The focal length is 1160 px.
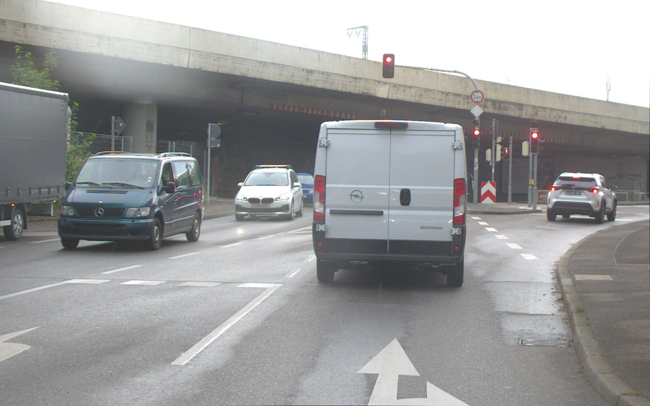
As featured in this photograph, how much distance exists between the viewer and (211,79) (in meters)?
52.9

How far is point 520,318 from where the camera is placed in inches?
512

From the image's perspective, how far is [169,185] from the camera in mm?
22381

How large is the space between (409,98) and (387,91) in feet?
5.82

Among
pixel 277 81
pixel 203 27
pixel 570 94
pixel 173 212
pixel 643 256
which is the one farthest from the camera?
pixel 570 94

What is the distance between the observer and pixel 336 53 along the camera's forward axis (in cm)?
5508

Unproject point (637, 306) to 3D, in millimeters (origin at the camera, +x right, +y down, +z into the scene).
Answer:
(3597, 1219, 13257)

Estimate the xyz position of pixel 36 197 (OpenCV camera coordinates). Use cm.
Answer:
(-609, -2, 2464)

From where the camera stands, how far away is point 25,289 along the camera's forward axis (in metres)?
15.1

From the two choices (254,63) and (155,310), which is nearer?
(155,310)

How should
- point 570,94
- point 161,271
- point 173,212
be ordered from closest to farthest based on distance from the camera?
point 161,271, point 173,212, point 570,94

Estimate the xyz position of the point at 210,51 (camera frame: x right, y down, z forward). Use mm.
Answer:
(-4816, -6278, 49691)

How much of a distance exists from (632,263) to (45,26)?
30.1 m

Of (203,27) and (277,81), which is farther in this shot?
(277,81)

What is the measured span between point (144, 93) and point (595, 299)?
40109 mm

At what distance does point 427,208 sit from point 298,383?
6.47m

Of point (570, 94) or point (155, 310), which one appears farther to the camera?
point (570, 94)

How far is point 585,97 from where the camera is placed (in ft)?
229

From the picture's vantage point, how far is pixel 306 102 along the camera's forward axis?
57243mm

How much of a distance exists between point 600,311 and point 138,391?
6.23 metres

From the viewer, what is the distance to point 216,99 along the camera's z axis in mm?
53408

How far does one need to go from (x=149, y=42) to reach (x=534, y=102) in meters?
26.8

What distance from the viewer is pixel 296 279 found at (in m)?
15.1
